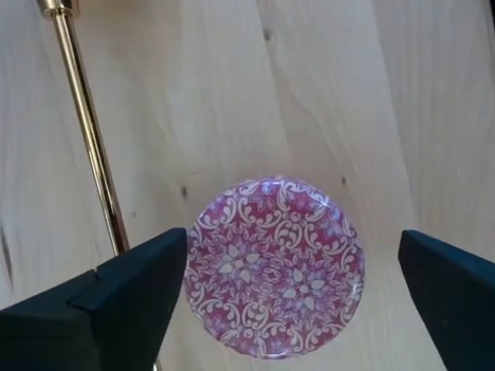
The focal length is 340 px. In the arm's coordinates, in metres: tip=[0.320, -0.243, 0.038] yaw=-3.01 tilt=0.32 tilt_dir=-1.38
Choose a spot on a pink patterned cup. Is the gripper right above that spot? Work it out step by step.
Pink patterned cup: pixel (274, 266)
Going straight down, the gripper lands at: (291, 242)
Gap right in the image ~ -0.006 m
Gap up in the image ~ -0.008 m
Image right, in the arm's axes = (cos(yaw), sin(yaw)) = (cos(-3.01), sin(-3.01)) = (-0.991, -0.131)
Image up, in the arm's axes = (-sin(yaw), cos(yaw)) = (0.131, -0.991)
Move = gap right * image right + gap up * image up = -0.006 * (-0.991, -0.131) + (-0.008) * (0.131, -0.991) = (0.005, 0.009) m
Goal = tip + move = (0.320, -0.243) + (0.005, 0.009) = (0.325, -0.234) m
Length of the move = sqrt(0.005**2 + 0.009**2) = 0.010 m
Lined up (within 0.02 m)? 0.010 < 0.02, so yes
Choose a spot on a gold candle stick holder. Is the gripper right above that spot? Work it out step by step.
Gold candle stick holder: pixel (88, 116)
Going straight down, the gripper lands at: (291, 242)
Gap right in the image ~ -0.071 m
Gap up in the image ~ 0.042 m
Image right, in the arm's axes = (cos(yaw), sin(yaw)) = (cos(-3.01), sin(-3.01)) = (-0.991, -0.131)
Image up, in the arm's axes = (-sin(yaw), cos(yaw)) = (0.131, -0.991)
Move = gap right * image right + gap up * image up = -0.071 * (-0.991, -0.131) + 0.042 * (0.131, -0.991) = (0.076, -0.032) m
Goal = tip + move = (0.320, -0.243) + (0.076, -0.032) = (0.396, -0.275) m
Length of the move = sqrt(0.076**2 + (-0.032)**2) = 0.082 m
Lined up (within 0.02 m)? 0.082 >= 0.02, so no
